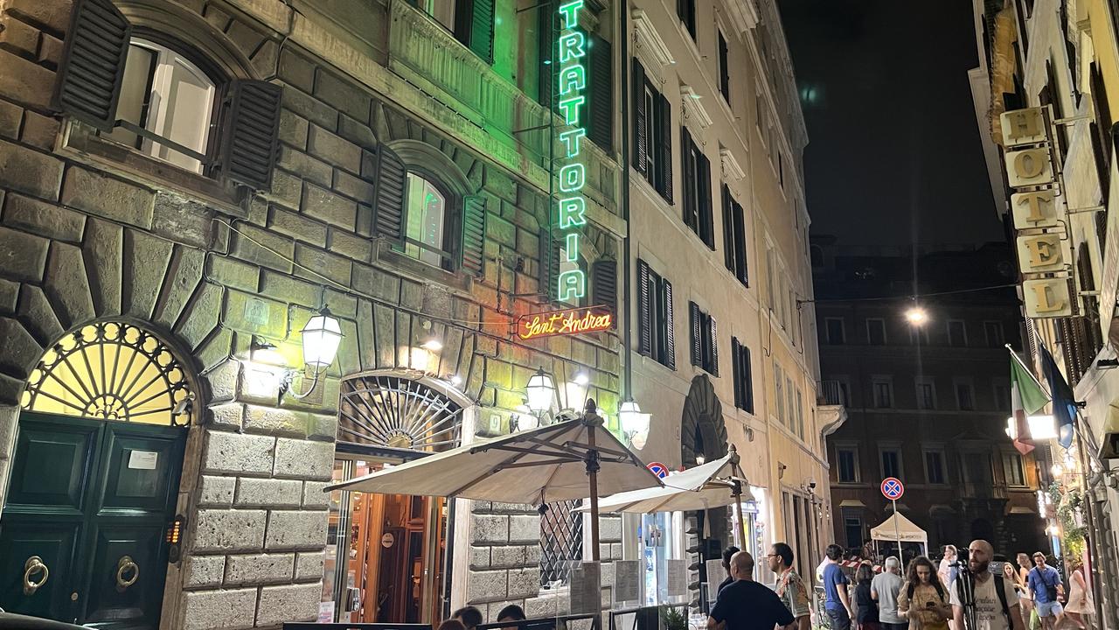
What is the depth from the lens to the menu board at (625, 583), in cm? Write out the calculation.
Edges: (627, 560), (627, 602)
Real span parallel to the image plane ~ 40.1 cm
Apparent span = 602 - 560 = 42 px
Focal length ~ 810 px
Depth = focal length * real span / apparent span = 810 * 40.1 / 42 = 773.4 cm
